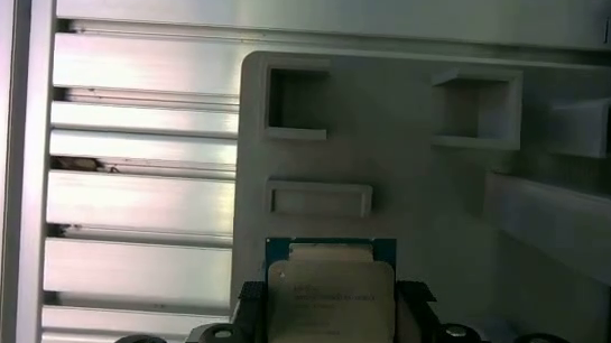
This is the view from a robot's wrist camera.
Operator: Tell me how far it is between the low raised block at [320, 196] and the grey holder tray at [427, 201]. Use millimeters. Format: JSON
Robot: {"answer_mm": 62}
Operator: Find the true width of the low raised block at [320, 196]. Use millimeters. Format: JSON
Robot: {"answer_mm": 18}
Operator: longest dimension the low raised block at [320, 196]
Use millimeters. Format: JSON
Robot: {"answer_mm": 56}
